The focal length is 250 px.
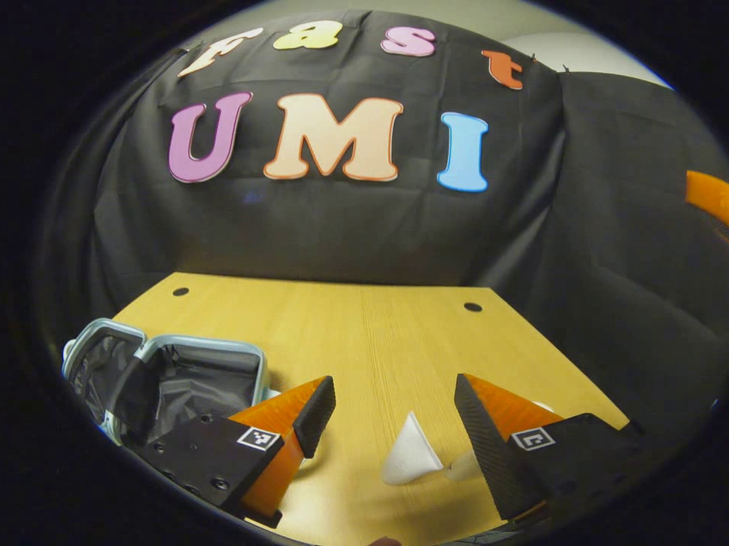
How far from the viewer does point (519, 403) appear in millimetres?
84

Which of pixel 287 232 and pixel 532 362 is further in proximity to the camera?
pixel 287 232

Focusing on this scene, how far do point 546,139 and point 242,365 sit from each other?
3.474ft

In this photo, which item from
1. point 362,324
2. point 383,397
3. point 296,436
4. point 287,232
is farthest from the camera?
point 287,232

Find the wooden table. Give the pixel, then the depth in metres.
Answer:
[366, 334], 0.479 metres

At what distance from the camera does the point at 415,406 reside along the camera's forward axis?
0.986 feet

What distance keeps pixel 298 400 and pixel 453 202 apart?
0.66 metres

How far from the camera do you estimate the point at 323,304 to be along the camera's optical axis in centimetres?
58.0

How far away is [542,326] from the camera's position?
2.310 feet

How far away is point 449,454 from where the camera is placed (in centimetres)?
21.2

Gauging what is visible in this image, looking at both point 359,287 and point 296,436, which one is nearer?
point 296,436

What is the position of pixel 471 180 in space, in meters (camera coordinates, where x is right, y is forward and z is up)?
(0.299, 0.600, 0.307)

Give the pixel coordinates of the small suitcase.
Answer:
(172, 371)

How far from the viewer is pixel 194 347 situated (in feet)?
0.96

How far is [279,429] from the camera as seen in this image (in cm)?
7.6

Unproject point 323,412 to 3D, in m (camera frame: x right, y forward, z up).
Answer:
(-0.026, 0.113, -0.086)

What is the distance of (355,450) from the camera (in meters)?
0.23

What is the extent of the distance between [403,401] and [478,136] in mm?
760

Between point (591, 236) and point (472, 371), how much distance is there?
691mm
